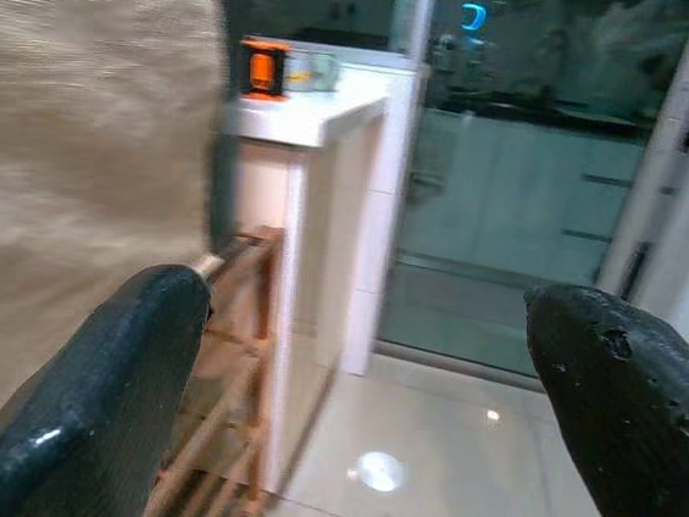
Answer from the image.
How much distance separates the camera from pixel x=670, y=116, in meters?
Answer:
Approximately 1.070 m
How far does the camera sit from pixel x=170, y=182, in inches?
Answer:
Approximately 15.9 in
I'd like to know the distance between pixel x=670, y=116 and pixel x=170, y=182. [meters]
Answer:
Approximately 1.104 m
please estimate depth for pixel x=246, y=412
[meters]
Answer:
Approximately 0.819 m
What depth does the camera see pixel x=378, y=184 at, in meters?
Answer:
Approximately 1.121 m
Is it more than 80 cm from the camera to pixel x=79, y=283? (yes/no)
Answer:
No
